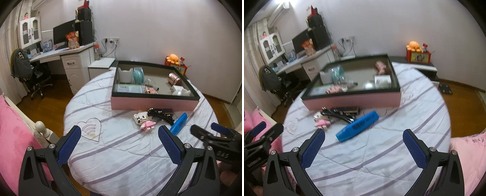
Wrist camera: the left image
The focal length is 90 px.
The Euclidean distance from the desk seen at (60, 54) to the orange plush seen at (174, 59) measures 59.1 inches.
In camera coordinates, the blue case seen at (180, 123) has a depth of 7.7 inches.
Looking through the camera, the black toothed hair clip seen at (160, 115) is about 8.3 inches away.
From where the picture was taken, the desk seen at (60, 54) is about 36.1 inches away.
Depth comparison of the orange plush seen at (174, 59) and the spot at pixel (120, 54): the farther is the spot at pixel (120, 54).
